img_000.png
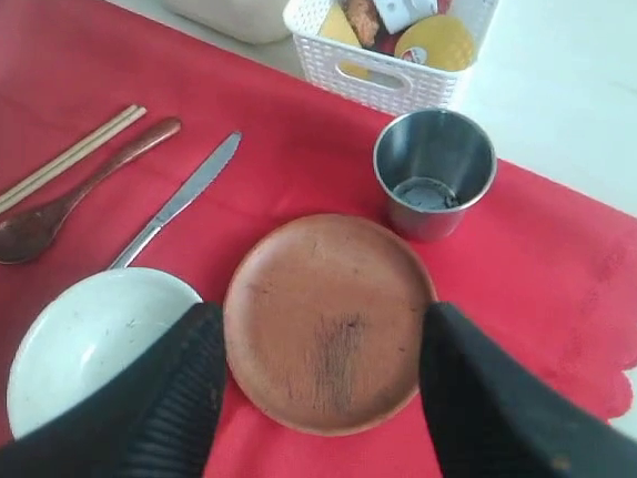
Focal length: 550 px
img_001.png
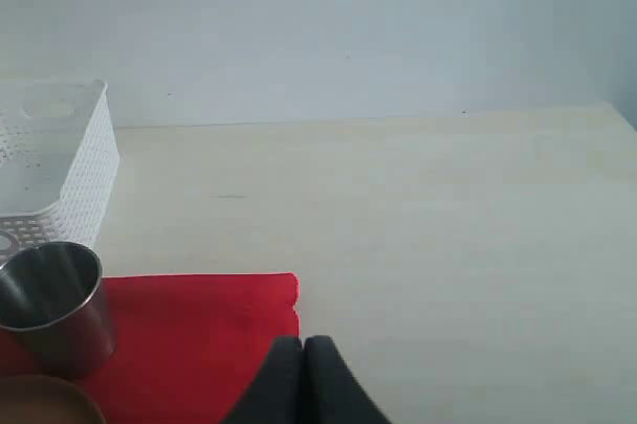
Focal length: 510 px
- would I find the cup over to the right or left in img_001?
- left
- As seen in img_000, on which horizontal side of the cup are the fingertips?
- left
